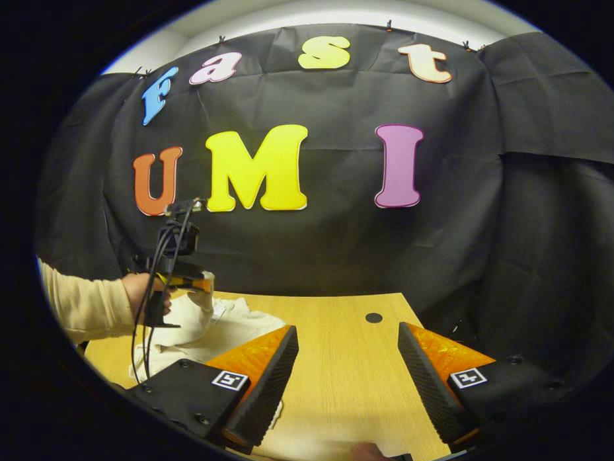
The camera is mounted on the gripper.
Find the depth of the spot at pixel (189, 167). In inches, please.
Looks like 26.8 in.

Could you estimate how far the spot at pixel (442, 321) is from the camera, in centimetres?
The spot at pixel (442, 321) sits about 77.6 cm away.

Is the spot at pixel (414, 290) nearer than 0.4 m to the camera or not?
no

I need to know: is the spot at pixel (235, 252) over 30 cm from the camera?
yes

